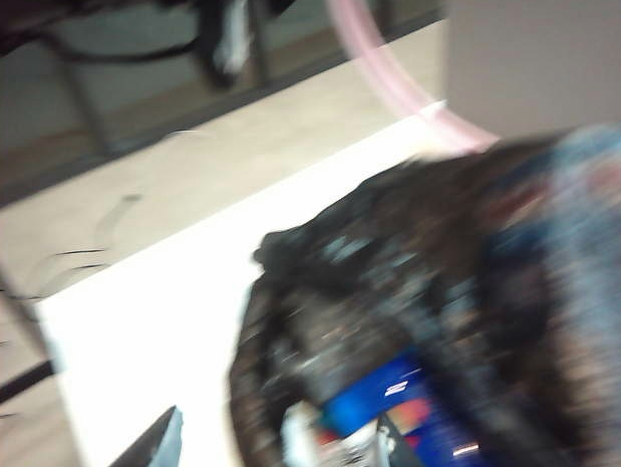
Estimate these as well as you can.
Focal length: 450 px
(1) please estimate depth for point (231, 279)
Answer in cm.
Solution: Roughly 65.2 cm from the viewpoint.
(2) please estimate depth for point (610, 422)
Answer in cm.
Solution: Roughly 15.1 cm from the viewpoint.
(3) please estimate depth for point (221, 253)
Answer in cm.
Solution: Roughly 69.9 cm from the viewpoint.
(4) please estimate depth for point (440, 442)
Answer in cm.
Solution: Roughly 19.4 cm from the viewpoint.
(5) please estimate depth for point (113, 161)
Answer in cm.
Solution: Roughly 271.7 cm from the viewpoint.
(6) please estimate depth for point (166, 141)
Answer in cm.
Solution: Roughly 282.5 cm from the viewpoint.
